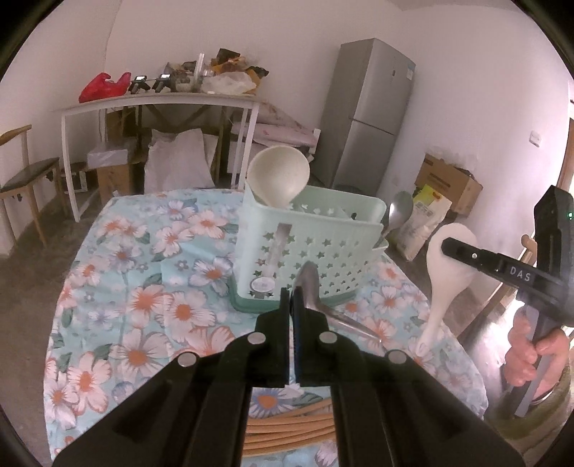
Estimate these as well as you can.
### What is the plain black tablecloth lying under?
The tablecloth isn't plain black; it's floral.

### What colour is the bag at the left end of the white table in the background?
Bright red

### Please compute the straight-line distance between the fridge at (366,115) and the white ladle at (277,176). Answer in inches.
78.0

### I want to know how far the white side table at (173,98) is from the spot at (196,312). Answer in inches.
39.7

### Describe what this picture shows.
A table with a patterned cloth holds a basket and several kitchen utensils, with black grippers reaching in and a cluttered room behind.

